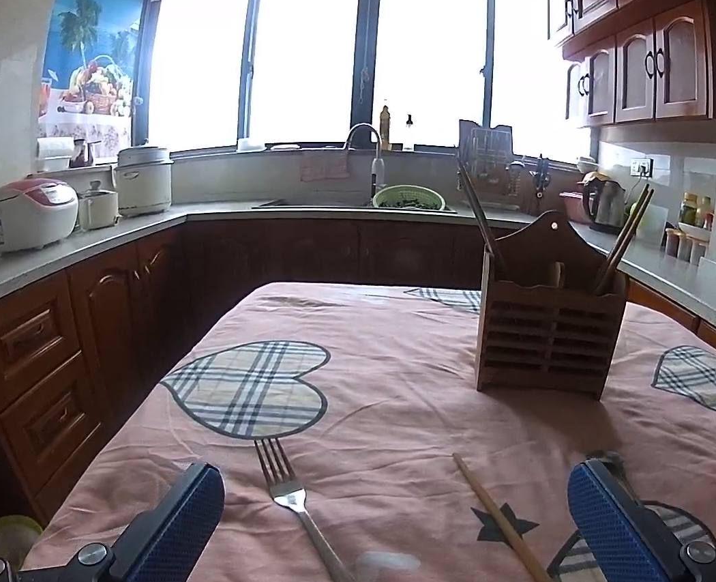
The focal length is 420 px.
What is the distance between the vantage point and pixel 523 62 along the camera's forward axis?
7.863 ft

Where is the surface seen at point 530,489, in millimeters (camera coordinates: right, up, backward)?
(134, -153, -282)

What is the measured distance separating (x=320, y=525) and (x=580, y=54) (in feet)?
8.689

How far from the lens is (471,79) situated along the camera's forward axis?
2476 millimetres

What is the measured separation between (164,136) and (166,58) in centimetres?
59.7

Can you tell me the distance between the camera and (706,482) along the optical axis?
0.809ft

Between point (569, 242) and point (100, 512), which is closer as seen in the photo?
point (100, 512)

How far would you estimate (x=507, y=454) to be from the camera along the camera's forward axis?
32.8cm

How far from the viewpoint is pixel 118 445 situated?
31.5 cm

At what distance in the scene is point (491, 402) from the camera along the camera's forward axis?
40.8 centimetres

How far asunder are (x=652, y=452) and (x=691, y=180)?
154.1 centimetres

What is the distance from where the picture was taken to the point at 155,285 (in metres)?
1.517

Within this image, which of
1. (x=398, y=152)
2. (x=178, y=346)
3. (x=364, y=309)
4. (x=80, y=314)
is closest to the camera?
(x=364, y=309)

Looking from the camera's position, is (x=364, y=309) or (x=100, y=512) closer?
(x=100, y=512)

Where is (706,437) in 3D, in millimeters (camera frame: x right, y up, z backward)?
(361, -141, -306)

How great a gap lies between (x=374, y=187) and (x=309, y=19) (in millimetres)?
1378

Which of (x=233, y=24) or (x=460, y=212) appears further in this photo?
(x=233, y=24)

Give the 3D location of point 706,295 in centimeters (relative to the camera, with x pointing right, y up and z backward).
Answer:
(73.4, 1.6, -66.9)

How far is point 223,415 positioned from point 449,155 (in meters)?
2.110

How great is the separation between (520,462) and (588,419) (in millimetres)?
111

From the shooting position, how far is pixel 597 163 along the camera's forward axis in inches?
83.39

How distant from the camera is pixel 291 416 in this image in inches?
14.99

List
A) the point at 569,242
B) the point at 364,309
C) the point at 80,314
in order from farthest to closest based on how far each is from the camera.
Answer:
the point at 80,314 → the point at 364,309 → the point at 569,242
